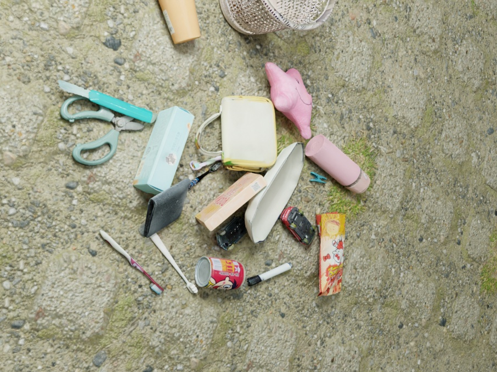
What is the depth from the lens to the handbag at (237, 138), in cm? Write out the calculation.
Edges: (195, 135), (276, 134)
True span across the view ≈ 17.8 cm
Span in pixels = √((276 − 195)² + (135 − 134)²) = 81 px
Focal length ≈ 500 px
Depth = focal length × true span / span in pixels = 500 × 17.8 / 81 = 109.9 cm
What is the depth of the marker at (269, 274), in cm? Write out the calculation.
Edges: (247, 283), (292, 265)
True span across the view ≈ 11.5 cm
Span in pixels = √((292 − 247)² + (283 − 265)²) = 48 px
Depth = focal length × true span / span in pixels = 500 × 11.5 / 48 = 119.8 cm
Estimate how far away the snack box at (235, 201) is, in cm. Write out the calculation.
Edges: (202, 225), (261, 175)
True span across the view ≈ 16.5 cm
Span in pixels = √((261 − 202)² + (225 − 175)²) = 77 px
Depth = focal length × true span / span in pixels = 500 × 16.5 / 77 = 107.1 cm
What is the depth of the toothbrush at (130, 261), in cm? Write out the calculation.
Edges: (99, 230), (161, 293)
True span across the view ≈ 17.6 cm
Span in pixels = √((161 − 99)² + (293 − 230)²) = 88 px
Depth = focal length × true span / span in pixels = 500 × 17.6 / 88 = 100.0 cm
